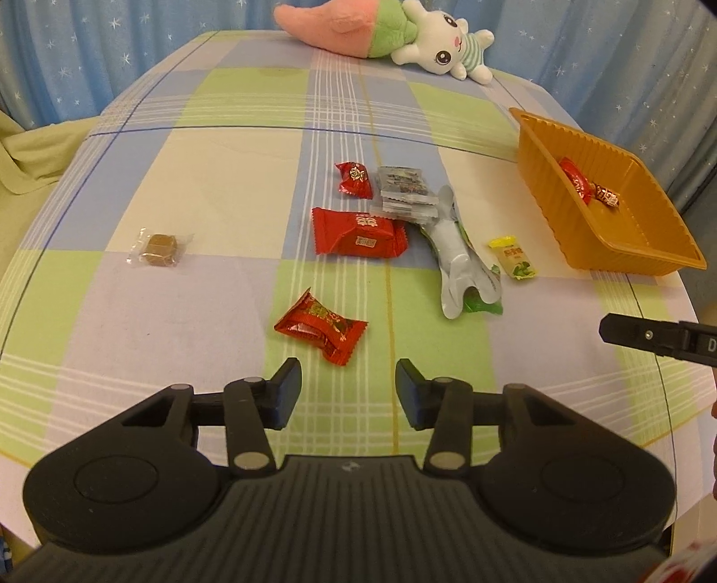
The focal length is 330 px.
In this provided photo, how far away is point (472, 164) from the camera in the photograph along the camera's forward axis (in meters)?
0.339

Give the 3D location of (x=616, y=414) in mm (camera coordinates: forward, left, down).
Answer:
(197, -221, 108)

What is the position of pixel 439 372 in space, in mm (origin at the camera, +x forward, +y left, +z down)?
(204, -57, 56)

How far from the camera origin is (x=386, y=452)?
0.173m

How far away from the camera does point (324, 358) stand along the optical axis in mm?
199

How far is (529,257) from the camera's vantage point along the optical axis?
0.275 metres

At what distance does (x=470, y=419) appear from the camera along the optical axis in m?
0.076

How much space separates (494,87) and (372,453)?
24.93 inches

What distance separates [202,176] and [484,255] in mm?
257

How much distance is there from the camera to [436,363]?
0.680 feet

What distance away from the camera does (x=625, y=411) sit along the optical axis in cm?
19.8

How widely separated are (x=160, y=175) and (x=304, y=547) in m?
0.318

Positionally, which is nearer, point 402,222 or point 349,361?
point 349,361

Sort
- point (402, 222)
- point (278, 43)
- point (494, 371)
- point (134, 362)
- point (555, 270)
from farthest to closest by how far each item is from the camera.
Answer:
point (278, 43), point (555, 270), point (402, 222), point (494, 371), point (134, 362)

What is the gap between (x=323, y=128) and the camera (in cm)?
33.4

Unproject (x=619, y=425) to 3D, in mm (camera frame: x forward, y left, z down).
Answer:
(191, -223, 117)

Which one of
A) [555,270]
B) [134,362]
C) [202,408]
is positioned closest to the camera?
[202,408]

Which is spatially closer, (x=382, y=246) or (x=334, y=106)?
(x=382, y=246)

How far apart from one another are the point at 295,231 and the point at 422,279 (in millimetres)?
102

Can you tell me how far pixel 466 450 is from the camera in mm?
63

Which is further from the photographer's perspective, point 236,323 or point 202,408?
point 236,323

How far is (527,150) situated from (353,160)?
195 mm

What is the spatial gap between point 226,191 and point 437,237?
176mm
